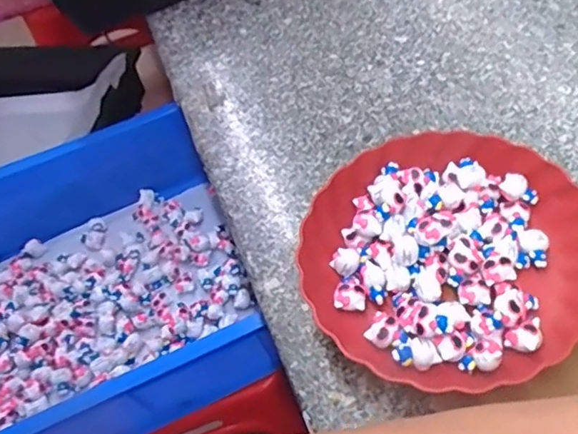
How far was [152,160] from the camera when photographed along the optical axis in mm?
911

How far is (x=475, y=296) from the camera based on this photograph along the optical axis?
0.442 m

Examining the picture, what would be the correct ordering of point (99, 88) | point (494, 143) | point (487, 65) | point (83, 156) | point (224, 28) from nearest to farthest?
point (494, 143), point (487, 65), point (224, 28), point (83, 156), point (99, 88)

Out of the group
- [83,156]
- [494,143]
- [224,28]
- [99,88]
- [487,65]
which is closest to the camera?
[494,143]

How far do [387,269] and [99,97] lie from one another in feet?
2.472

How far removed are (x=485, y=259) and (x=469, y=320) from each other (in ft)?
0.176

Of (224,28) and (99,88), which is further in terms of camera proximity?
(99,88)

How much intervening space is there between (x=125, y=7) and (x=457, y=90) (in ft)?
1.533

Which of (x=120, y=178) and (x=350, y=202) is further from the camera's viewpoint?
(x=120, y=178)

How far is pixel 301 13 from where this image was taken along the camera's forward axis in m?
0.746

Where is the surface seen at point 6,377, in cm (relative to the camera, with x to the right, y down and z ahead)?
(-35.6, 20.6, 78.9)

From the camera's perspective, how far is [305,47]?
704 mm

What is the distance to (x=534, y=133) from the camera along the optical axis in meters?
0.551

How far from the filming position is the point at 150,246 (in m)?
0.872

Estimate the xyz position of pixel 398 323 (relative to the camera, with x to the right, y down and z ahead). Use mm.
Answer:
(89, 85, 445)

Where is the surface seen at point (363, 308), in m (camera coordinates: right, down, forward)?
(0.064, 0.076, 0.467)

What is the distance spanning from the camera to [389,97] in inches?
24.56

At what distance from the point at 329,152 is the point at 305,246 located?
14.9cm

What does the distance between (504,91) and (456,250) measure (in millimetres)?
241

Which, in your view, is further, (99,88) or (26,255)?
(99,88)

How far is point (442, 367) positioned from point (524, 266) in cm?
11.7

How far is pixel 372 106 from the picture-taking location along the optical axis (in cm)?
62.3

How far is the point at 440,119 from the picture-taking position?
59.0 cm
